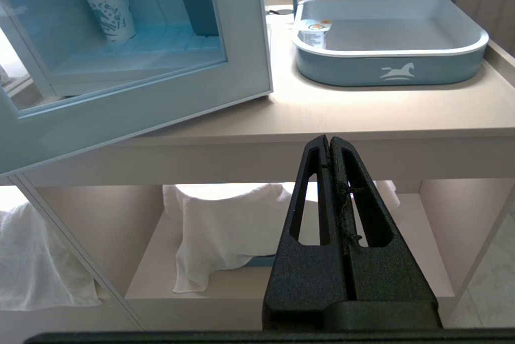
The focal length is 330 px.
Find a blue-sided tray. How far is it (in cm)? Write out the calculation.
Position in the image: (390, 65)
Opposite edges: (294, 43), (488, 38)
Size in the image = √((488 − 294)² + (43 − 38)²) = 194 px
Real size ≈ 32.5 cm
Depth = focal length × real size ÷ size in the image = 330 × 32.5 ÷ 194 = 55.3 cm
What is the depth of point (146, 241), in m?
0.910
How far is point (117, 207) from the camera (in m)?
0.790
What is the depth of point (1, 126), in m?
0.364
